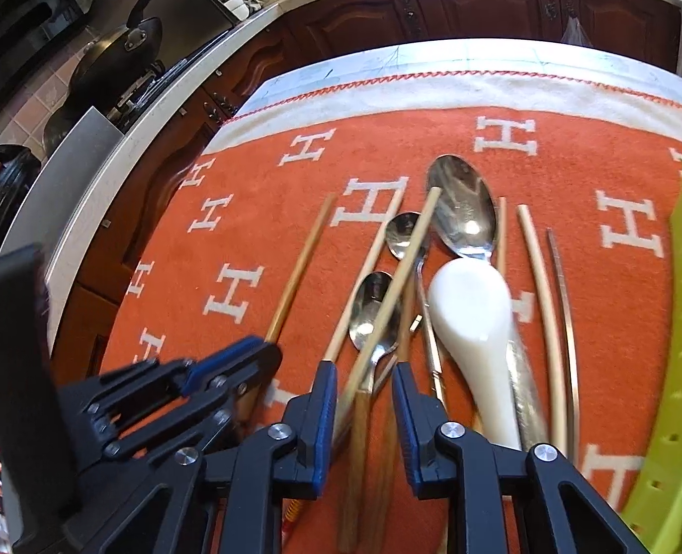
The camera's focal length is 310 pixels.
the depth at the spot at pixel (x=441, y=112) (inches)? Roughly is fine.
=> Approx. 9 inches
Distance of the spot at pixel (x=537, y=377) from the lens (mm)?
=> Approx. 117 millimeters
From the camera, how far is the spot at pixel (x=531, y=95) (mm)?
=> Approx. 198 millimeters
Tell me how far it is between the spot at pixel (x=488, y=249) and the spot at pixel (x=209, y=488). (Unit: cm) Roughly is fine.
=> Approx. 16 centimeters
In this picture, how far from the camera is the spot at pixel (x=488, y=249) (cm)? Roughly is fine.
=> Approx. 15 centimeters
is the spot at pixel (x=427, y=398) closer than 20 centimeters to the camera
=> Yes
